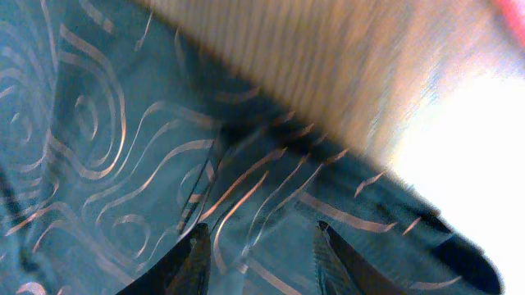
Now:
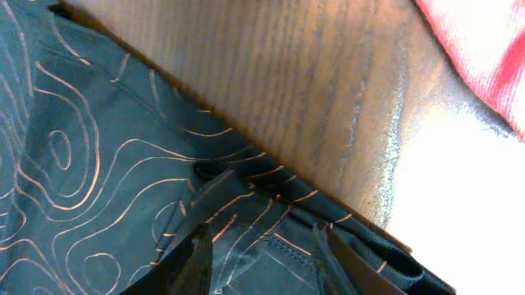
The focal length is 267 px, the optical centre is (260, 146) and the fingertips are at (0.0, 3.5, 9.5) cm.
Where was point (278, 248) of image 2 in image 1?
[306, 209]
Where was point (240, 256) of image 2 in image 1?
[268, 216]
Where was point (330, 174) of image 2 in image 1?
[362, 131]
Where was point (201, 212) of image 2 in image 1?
[229, 173]
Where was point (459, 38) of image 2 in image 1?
out of view
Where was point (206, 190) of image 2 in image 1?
[234, 151]
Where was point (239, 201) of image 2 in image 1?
[269, 162]
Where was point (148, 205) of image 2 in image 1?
[175, 167]
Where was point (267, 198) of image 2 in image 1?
[297, 158]
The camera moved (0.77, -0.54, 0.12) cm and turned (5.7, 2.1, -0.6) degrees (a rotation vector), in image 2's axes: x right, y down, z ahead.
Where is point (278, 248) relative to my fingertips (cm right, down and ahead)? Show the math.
Same point in image 1: (306, 209)
Lens distortion: small
Corrected for the turn = (306, 209) rotated by (-5.7, -2.1, 0.6) degrees = (296, 238)
Shift in x = 296 - 278 = 18 px
Pixels from centre = 296 - 260 = 36 px
Depth = (focal length * move right - pixels from centre * move ahead) / shift = (267 * 0.77 - 36 * 0.12) / 18 = (205.59 - 4.32) / 18 = 201.27 / 18 = 11.2 cm
Right of the camera = (x - centre x) * depth / focal length = (278 - 260) * 11.2 / 267 = 0.8 cm
Down from the camera = (y - centre y) * depth / focal length = (248 - 146) * 11.2 / 267 = 4.3 cm
Offset = (right, down, depth) - fingertips = (0.8, 4.3, 11.2) - (0.0, 3.5, 9.5) = (0.8, 0.8, 1.7) cm
Is that point where the fingertips would close? maybe
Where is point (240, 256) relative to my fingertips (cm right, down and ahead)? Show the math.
Same point in image 1: (268, 216)
Lens distortion: small
Corrected for the turn = (268, 216) rotated by (-5.7, -2.1, 0.6) degrees = (257, 245)
Shift in x = 257 - 240 = 17 px
Pixels from centre = 257 - 260 = -3 px
Depth = (focal length * move right - pixels from centre * move ahead) / shift = (267 * 0.77 - (-3) * 0.12) / 17 = (205.59 - (-0.36)) / 17 = 205.95 / 17 = 12.1 cm
Right of the camera = (x - centre x) * depth / focal length = (240 - 260) * 12.1 / 267 = -0.9 cm
Down from the camera = (y - centre y) * depth / focal length = (256 - 146) * 12.1 / 267 = 5.0 cm
Offset = (right, down, depth) - fingertips = (-0.9, 5.0, 12.1) - (0.0, 3.5, 9.5) = (-0.9, 1.5, 2.6) cm
Is that point where the fingertips would close? no
